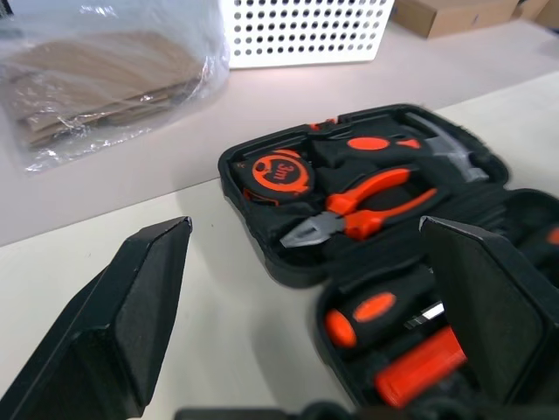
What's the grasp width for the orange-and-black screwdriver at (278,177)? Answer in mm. 60 millimetres
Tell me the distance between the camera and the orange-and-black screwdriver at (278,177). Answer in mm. 276 millimetres
